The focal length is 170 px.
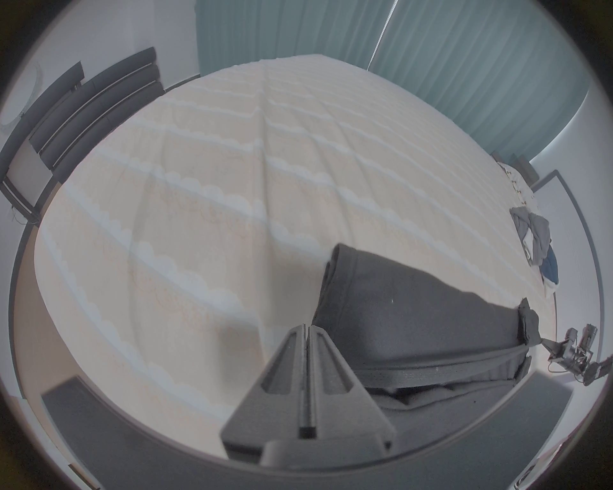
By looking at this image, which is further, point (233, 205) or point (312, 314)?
point (233, 205)

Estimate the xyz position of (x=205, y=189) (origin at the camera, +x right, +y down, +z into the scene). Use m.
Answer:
(-0.096, -0.053, 0.140)

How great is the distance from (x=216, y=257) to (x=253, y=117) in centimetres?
21.4

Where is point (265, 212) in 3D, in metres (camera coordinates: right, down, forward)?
(-0.035, -0.028, 0.141)

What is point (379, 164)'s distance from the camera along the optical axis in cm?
20.7

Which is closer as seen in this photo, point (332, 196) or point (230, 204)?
point (230, 204)

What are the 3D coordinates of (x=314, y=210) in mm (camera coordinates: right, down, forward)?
(9, -32, 154)

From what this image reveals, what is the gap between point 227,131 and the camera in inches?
7.09

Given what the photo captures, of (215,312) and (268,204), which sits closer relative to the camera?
(215,312)

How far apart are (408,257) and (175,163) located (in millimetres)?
276

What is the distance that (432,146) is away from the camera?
0.302 metres

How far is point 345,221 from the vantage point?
0.511 ft

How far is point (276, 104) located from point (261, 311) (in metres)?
0.309

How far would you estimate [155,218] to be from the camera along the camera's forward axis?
11.9cm

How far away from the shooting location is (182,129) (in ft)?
0.558

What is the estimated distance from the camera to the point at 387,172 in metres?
0.204

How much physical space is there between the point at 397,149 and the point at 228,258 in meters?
0.308

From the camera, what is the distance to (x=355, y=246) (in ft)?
0.484

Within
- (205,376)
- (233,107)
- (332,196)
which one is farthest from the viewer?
(233,107)

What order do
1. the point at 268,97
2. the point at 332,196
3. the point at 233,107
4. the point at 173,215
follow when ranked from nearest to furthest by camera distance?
1. the point at 173,215
2. the point at 332,196
3. the point at 233,107
4. the point at 268,97

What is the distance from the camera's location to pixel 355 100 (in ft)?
1.011

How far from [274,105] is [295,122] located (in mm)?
68

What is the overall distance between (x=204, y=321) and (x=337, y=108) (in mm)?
383
